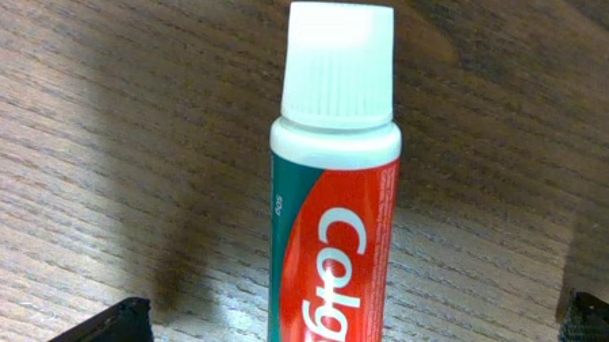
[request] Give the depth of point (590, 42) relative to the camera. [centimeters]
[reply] 7.5 cm
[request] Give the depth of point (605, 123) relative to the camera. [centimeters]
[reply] 7.9 cm
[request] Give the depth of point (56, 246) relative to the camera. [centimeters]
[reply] 10.1 cm
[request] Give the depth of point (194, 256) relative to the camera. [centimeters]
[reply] 9.9 cm
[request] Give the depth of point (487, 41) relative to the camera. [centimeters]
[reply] 7.7 cm
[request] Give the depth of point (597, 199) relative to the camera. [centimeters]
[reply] 8.4 cm
